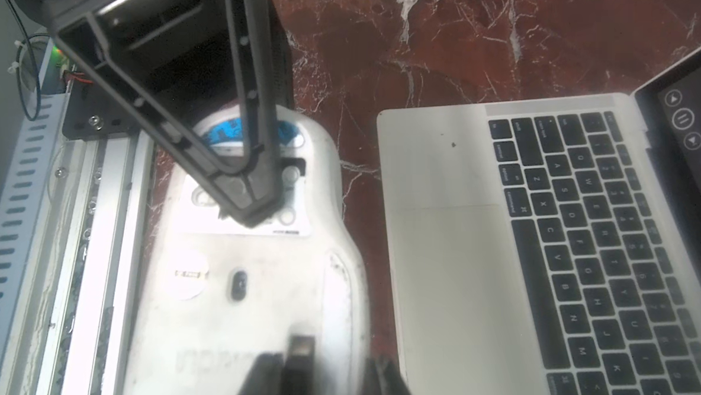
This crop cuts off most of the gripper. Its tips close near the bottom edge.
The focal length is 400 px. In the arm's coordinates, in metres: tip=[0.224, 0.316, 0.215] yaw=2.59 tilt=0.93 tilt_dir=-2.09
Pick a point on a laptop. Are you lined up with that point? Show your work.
Laptop: at (644, 252)
Where the gripper would land if lowered vertically: (323, 373)
Gap right in the image ≈ 0.222 m
Gap up in the image ≈ 0.069 m
Image right, in the arm's axes = (cos(yaw), sin(yaw)) = (cos(2.59), sin(2.59)) = (-0.852, 0.524)
Image up, in the arm's axes = (-sin(yaw), cos(yaw)) = (-0.524, -0.852)
Move = gap right × image right + gap up × image up = 0.222 × (-0.852, 0.524) + 0.069 × (-0.524, -0.852) = (-0.225, 0.058) m
Target = tip + move = (0.224, 0.316) + (-0.225, 0.058) = (-0.001, 0.374) m
Length of the move = √((-0.225)² + 0.058²) = 0.232 m
Lined up (within 0.02 m)? 0.232 ≥ 0.02, so no
